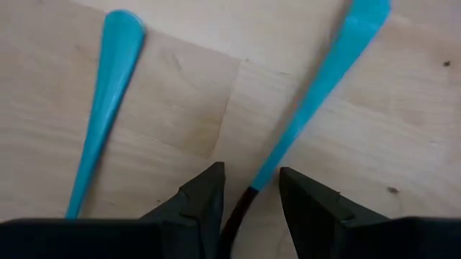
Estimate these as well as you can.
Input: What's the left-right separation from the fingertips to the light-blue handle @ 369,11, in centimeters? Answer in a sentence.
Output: The lateral move that lines the hand up with the light-blue handle @ 369,11 is 5.3 centimeters to the right.
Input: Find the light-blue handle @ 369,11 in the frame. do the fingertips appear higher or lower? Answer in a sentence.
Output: The fingertips are lower in the frame.
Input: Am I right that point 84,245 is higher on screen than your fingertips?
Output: No.
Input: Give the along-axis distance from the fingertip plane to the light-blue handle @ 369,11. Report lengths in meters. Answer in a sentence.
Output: Projected onto the approach axis, the distance from the fingertips to the light-blue handle @ 369,11 comes to 0.024 meters.
